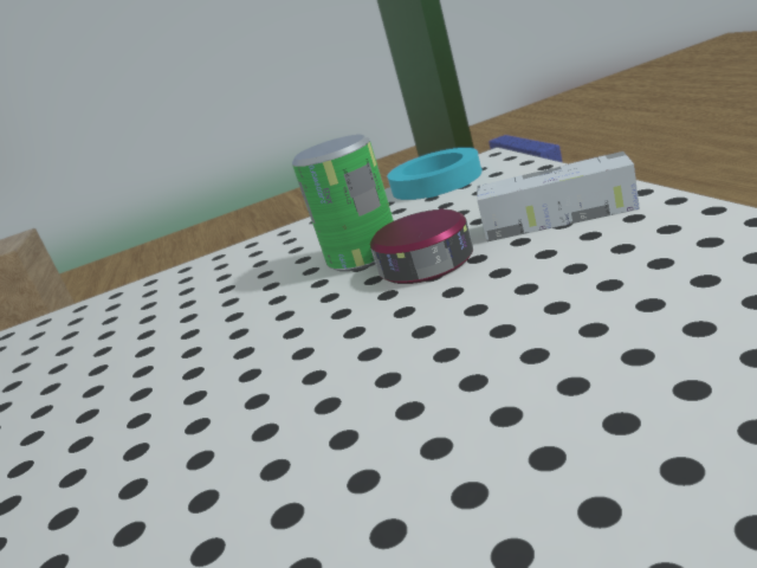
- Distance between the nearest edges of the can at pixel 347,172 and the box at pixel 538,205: 3.2 in
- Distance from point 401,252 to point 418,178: 9.5 in
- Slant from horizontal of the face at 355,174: 90°
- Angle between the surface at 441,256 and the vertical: 0°
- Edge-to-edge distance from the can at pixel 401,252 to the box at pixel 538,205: 0.6 in
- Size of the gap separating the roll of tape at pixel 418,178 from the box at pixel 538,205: 5.7 in
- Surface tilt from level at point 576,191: 90°
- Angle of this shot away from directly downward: 68°
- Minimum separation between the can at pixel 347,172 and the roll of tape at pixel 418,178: 4.5 in
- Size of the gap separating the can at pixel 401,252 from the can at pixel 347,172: 0.2 in
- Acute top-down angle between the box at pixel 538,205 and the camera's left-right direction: 8°
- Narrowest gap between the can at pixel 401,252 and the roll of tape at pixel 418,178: 6.0 in
